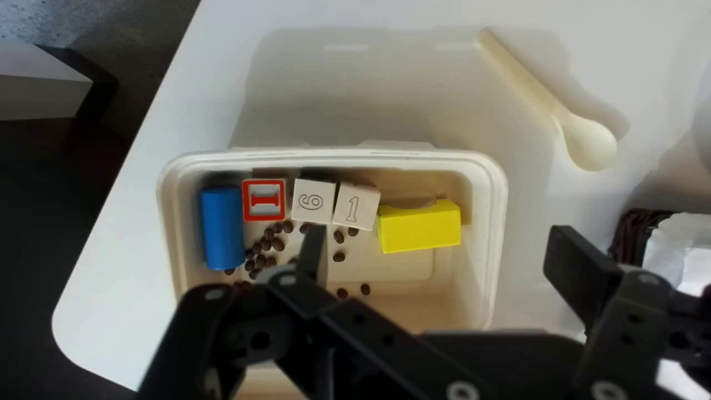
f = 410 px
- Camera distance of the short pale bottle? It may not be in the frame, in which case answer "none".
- none
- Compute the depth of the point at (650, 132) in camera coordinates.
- 32.8 cm.
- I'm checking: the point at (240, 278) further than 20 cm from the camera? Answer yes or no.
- Yes.
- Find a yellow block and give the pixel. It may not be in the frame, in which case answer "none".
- (419, 229)
